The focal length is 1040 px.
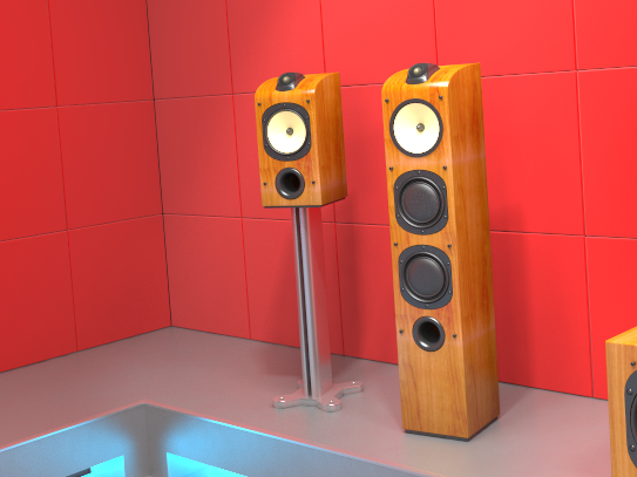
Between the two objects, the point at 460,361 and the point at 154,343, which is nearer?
the point at 460,361

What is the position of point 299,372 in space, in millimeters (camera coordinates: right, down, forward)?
(-68, 473, 3747)

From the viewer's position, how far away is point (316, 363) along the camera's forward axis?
11.0 feet

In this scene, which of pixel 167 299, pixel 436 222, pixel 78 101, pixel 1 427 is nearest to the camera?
pixel 436 222

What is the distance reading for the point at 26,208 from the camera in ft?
13.2

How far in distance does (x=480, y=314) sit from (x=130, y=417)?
1.23 metres

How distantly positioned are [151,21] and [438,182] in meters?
2.01

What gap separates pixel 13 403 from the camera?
11.7 ft

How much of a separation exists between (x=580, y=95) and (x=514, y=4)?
359 mm

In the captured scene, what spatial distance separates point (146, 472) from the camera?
3.51m

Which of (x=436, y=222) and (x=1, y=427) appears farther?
(x=1, y=427)

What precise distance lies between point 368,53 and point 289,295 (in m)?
1.02

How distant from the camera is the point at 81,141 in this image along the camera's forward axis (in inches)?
165

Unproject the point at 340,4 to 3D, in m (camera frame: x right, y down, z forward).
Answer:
(0.08, -0.84, 3.68)

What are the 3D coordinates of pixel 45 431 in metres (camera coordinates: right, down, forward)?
(-0.85, 0.60, 3.23)

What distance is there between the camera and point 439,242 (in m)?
2.89

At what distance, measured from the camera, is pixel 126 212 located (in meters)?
4.38

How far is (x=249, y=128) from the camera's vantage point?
409cm

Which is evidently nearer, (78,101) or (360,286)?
(360,286)

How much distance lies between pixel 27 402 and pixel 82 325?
0.71 metres

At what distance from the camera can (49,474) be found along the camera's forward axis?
3228 mm

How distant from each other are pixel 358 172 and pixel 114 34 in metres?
1.29

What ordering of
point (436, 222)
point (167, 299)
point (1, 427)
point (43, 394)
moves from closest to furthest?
point (436, 222) → point (1, 427) → point (43, 394) → point (167, 299)
